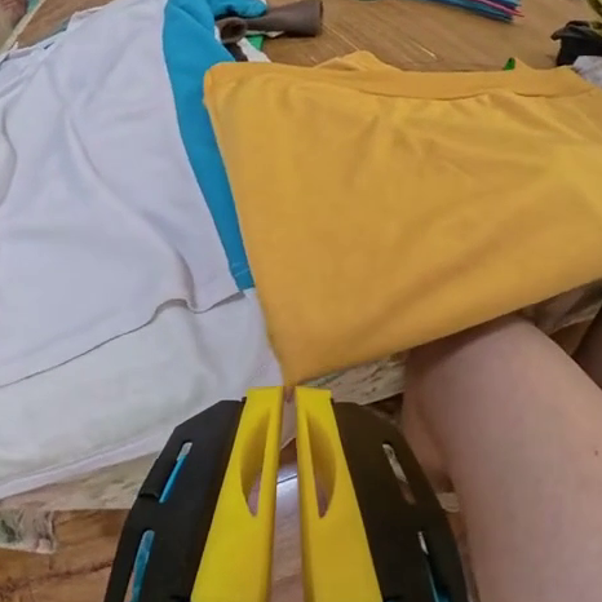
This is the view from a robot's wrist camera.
Prompt: Can you tell how far the spot at (452,193) is from the camera? Answer in centimeters. Answer in a sentence.
Response: The camera sees the spot at (452,193) at a depth of 22.9 cm.

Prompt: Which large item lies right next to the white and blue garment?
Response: The yellow garment

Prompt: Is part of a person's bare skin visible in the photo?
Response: Yes, it is.

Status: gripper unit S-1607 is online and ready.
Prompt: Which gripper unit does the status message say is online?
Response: S-1607

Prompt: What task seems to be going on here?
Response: Someone seems to be folding or sorting clothes with a gripper.

